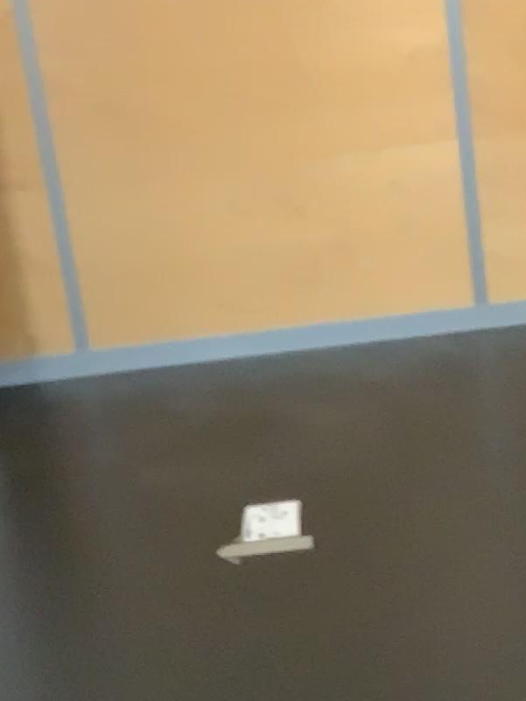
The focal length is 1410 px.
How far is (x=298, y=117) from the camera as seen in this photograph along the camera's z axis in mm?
3868

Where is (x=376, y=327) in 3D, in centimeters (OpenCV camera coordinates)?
(33, -6, 406)

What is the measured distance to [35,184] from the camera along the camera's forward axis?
3972 mm

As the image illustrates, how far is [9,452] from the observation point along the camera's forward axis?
369 centimetres

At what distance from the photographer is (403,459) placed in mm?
3333

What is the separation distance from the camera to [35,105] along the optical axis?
153 inches

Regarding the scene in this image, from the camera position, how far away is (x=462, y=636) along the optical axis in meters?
2.59

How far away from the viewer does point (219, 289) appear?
160 inches

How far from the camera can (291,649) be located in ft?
8.62

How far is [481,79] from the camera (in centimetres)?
381
